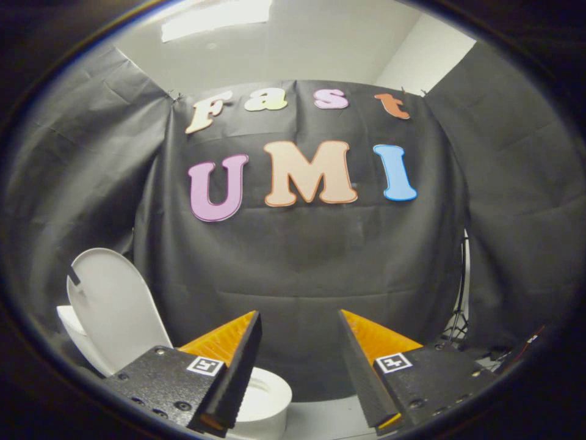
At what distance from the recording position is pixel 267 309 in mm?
595

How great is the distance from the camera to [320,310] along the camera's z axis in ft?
1.878

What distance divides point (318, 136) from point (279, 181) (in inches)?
11.90

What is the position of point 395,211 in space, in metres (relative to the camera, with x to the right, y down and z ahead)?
(0.375, -0.039, 0.650)

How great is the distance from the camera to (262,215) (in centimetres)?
71.1

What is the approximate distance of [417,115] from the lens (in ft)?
2.590

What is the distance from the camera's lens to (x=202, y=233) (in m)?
0.737

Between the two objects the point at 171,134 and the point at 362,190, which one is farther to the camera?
the point at 171,134

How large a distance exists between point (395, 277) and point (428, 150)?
2.239 ft

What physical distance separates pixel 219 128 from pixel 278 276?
888 mm

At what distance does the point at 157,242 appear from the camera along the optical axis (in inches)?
29.03

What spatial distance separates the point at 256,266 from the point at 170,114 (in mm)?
1413

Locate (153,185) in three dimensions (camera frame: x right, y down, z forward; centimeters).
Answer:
(-71.8, -20.5, 80.4)

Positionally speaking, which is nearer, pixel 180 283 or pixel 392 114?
pixel 180 283

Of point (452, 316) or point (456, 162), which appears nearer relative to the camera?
point (452, 316)

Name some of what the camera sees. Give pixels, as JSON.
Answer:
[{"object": "white toilet lid", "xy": [112, 305]}, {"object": "dark stand", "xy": [459, 305]}, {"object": "white toilet bowl", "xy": [267, 397]}]

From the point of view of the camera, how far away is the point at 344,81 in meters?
0.920

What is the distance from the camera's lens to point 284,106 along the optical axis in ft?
2.869
